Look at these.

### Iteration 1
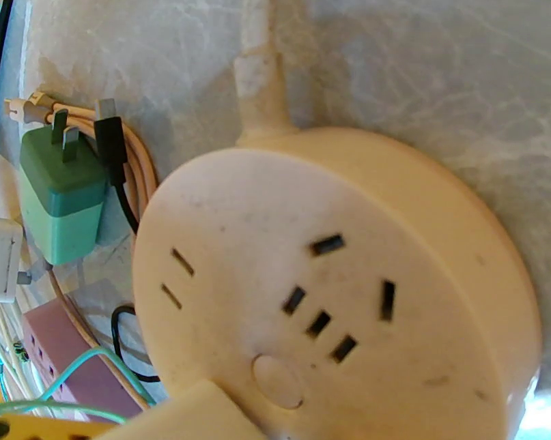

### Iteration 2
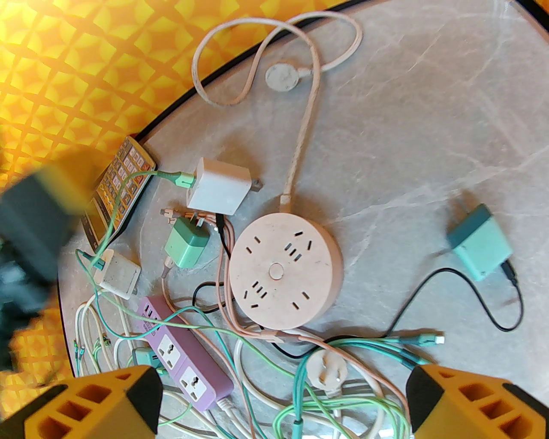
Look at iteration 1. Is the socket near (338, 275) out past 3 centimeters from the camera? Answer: Yes.
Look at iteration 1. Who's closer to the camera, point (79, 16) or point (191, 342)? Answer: Between point (79, 16) and point (191, 342), the one closer to the camera is point (191, 342).
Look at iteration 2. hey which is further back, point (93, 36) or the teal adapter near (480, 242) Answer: Of the two, point (93, 36) and the teal adapter near (480, 242), the farther is point (93, 36).
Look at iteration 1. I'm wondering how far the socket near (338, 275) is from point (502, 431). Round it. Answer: The distance of point (502, 431) from the socket near (338, 275) is about 4 centimeters.
